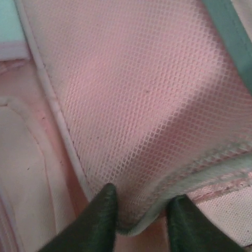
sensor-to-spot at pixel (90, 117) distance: 11.9cm.
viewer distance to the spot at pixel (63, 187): 12.1cm.
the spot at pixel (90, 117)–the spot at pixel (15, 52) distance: 6.5cm.
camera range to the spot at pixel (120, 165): 11.0cm.
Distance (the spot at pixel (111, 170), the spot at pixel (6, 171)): 6.4cm.
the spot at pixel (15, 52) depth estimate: 13.1cm.
